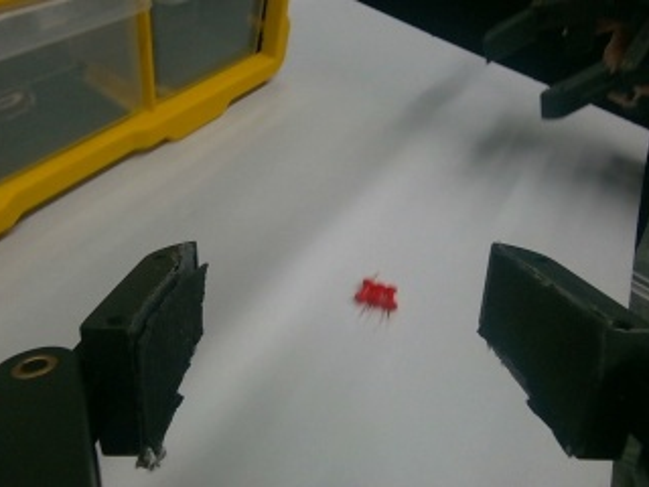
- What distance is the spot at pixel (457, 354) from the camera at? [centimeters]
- about 24.3 centimeters
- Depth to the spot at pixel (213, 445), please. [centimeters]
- about 18.6 centimeters
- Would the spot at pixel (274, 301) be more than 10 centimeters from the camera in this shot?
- yes
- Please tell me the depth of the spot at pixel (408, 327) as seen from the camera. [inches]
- about 9.7 inches
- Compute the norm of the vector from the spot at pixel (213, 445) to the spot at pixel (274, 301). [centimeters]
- about 7.8 centimeters
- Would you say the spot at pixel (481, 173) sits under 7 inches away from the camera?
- no
